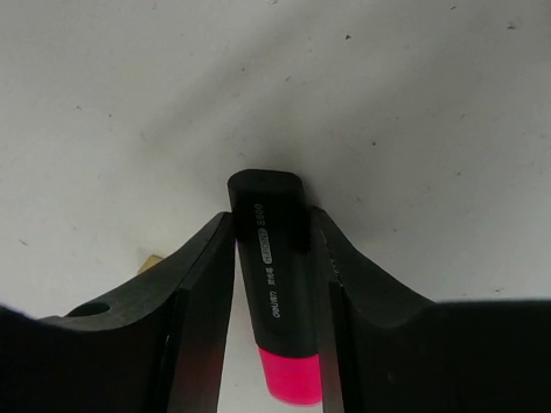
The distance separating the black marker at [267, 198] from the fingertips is 12 mm.
